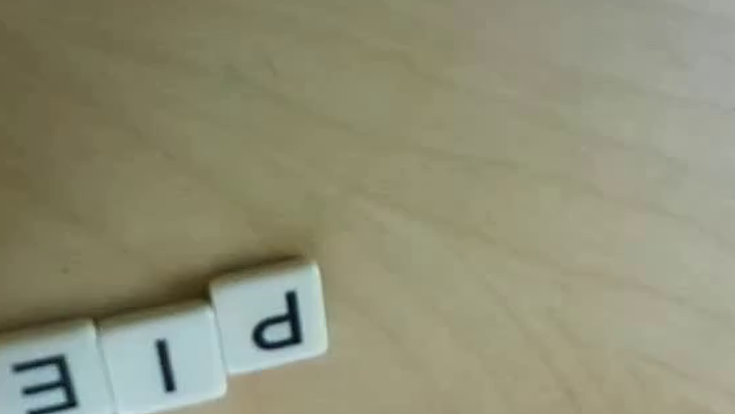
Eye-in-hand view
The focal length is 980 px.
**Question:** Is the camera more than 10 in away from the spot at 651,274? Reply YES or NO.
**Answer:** NO

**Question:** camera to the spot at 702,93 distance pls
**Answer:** 15.2 cm, roughly.

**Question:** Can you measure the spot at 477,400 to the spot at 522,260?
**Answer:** Close to 2.9 cm.

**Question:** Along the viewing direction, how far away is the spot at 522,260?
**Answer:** Roughly 16.3 cm from the viewpoint.

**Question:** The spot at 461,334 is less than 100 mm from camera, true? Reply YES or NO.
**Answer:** NO

